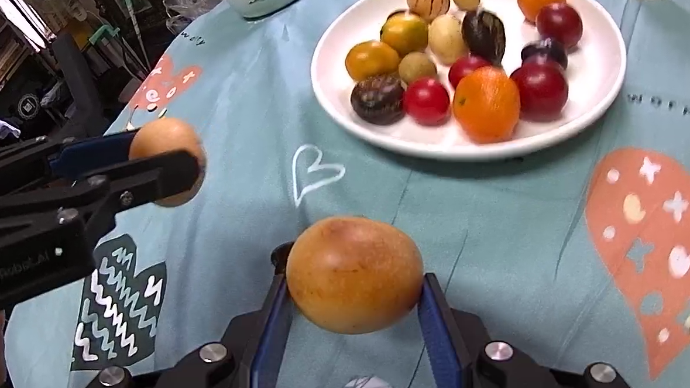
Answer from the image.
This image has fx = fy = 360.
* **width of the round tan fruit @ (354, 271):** 1.6 in.
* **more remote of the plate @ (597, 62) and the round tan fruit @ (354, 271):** The plate.
